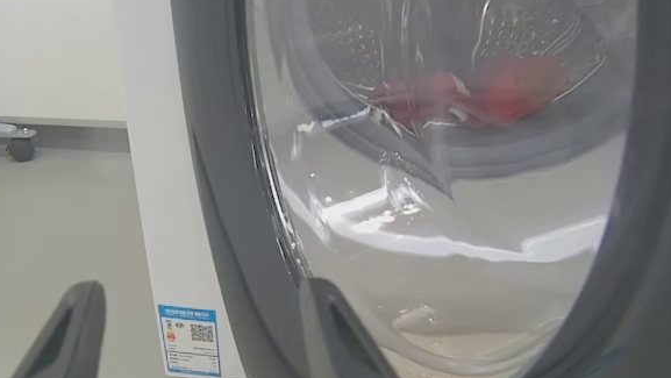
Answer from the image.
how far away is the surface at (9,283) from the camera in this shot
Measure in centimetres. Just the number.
73.8
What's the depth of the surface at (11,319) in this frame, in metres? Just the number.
0.680
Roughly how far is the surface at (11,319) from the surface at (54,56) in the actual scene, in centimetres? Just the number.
51.5
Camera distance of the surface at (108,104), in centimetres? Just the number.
101.0
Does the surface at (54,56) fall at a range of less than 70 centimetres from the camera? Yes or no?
no
